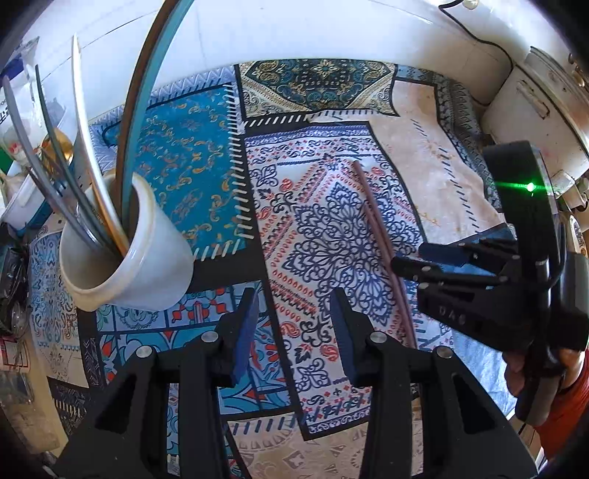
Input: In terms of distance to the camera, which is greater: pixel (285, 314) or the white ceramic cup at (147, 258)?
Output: pixel (285, 314)
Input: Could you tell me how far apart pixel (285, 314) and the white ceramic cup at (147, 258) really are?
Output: 116 mm
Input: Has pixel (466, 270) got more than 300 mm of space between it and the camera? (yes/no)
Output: no
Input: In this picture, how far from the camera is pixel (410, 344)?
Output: 172 mm
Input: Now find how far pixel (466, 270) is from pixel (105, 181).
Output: 330 mm
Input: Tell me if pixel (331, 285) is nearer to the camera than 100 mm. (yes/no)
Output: no
